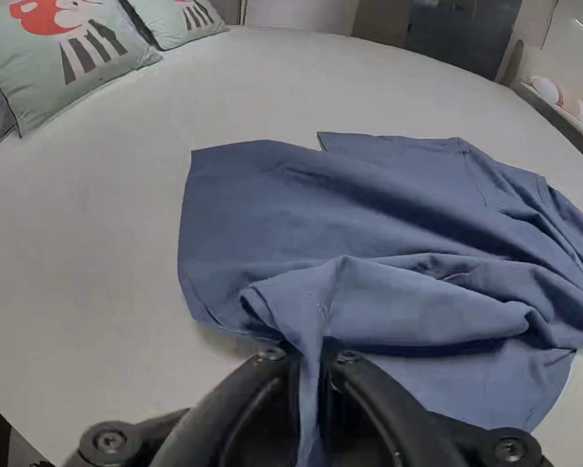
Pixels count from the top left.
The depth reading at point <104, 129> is 31 centimeters.
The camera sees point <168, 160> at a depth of 27 centimeters.
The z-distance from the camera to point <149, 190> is 23 centimeters.
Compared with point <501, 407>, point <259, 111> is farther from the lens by 24 centimeters.
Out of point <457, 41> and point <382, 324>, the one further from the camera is point <457, 41>.
